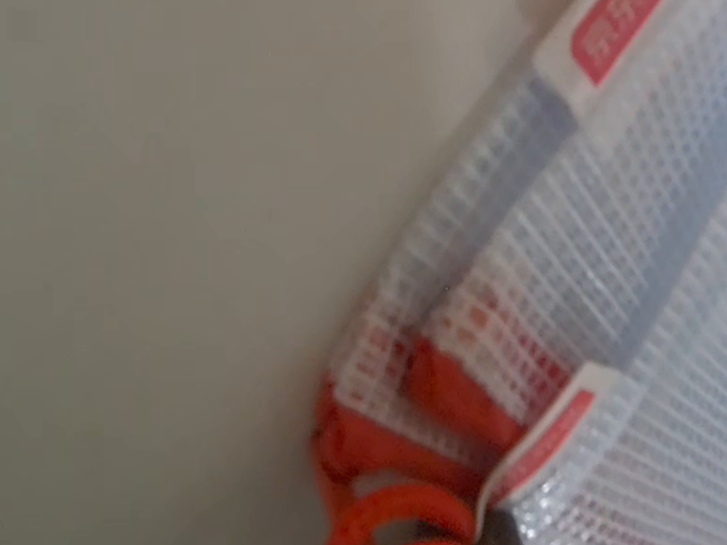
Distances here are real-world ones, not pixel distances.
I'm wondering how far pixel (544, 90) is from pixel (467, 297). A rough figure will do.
roughly 1 inch
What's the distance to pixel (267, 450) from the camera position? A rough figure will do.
roughly 3 inches
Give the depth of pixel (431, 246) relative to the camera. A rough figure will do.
roughly 3 inches
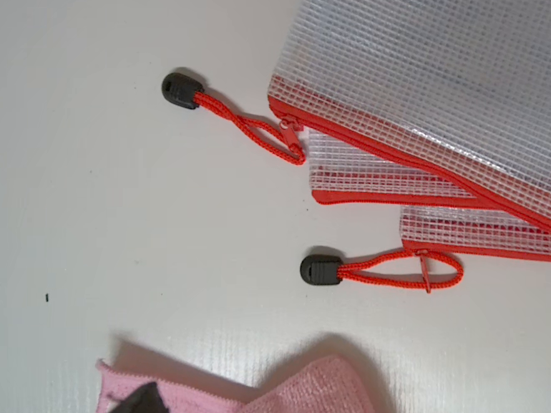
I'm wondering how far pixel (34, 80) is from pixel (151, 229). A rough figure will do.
roughly 4 inches
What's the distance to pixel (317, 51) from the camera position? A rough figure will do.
roughly 8 inches
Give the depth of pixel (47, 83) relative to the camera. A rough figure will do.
roughly 10 inches
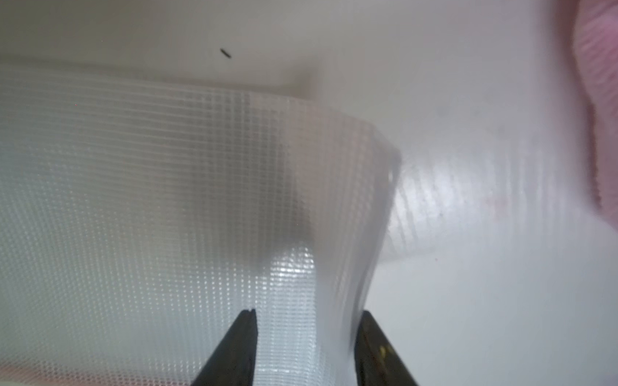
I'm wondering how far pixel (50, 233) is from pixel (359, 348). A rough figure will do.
roughly 6 inches
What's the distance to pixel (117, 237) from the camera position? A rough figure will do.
roughly 5 inches
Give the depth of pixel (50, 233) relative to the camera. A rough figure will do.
roughly 5 inches
